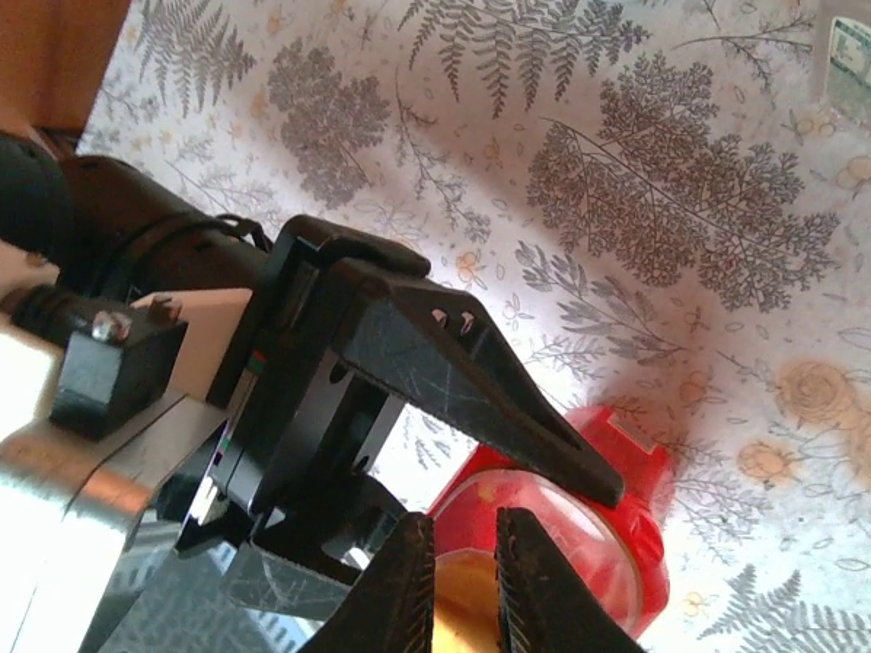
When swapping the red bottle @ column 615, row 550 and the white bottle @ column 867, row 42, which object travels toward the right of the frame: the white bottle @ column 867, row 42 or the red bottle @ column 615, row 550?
the red bottle
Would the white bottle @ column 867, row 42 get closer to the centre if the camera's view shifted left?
no
